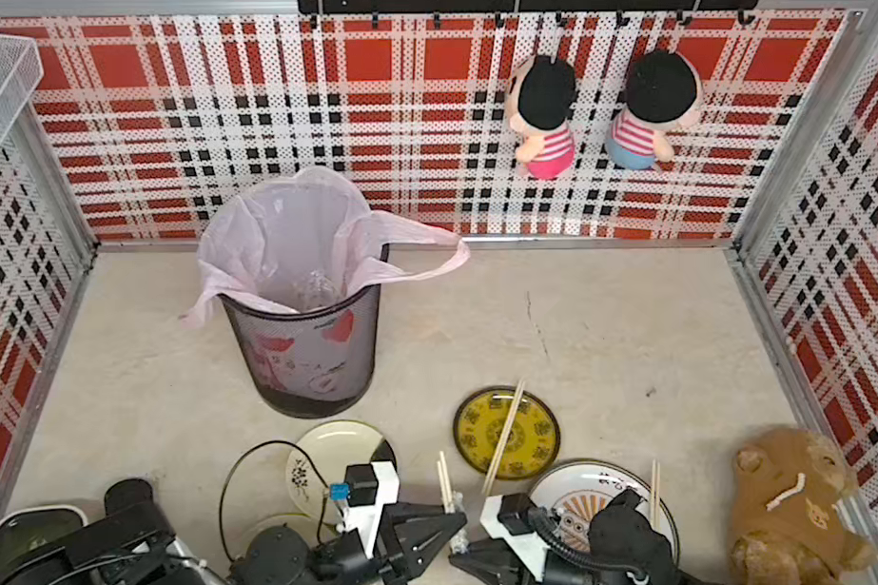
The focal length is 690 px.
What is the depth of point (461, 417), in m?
1.00
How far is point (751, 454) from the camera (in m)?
0.84
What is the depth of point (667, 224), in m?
1.26
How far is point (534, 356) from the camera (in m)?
1.09
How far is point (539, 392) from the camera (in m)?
1.04
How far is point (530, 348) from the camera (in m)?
1.09
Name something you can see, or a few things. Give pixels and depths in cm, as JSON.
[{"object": "brown teddy bear", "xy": [790, 543], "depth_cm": 79.6}, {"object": "yellow patterned plate", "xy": [532, 444], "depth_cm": 98.2}, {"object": "black mesh trash bin", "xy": [303, 362], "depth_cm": 88.8}, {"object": "pink plastic bin liner", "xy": [308, 238], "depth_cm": 96.0}]
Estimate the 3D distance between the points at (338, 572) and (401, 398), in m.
0.38
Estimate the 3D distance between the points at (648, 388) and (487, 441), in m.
0.27
